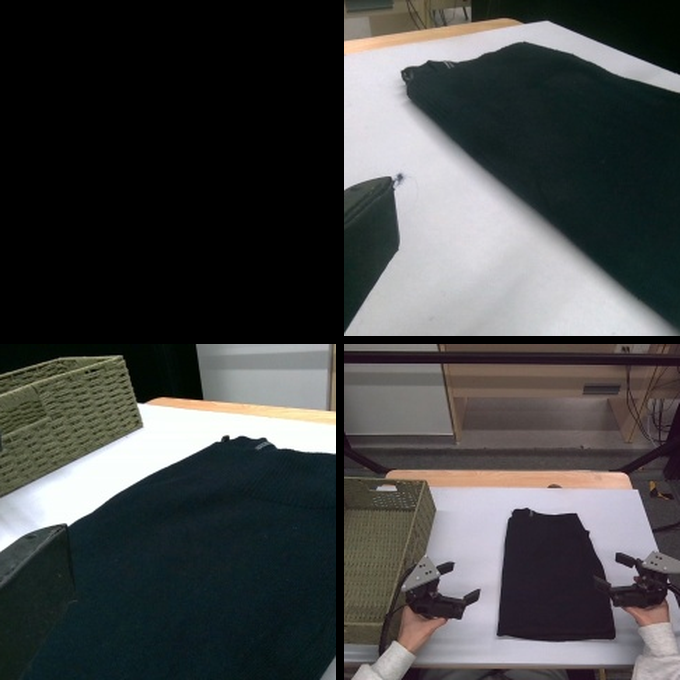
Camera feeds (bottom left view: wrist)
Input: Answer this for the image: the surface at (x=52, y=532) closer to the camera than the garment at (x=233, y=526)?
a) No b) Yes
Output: b
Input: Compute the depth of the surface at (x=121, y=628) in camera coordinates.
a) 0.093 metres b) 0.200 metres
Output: b
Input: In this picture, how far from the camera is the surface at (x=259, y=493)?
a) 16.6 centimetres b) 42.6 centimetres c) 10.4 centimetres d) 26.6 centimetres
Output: d
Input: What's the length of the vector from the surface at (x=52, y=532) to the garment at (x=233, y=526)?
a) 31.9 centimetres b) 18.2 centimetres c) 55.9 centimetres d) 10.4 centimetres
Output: b
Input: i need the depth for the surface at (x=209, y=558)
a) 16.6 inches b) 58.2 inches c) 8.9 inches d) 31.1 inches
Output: c
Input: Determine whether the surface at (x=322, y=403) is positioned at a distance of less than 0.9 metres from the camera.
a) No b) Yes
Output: a
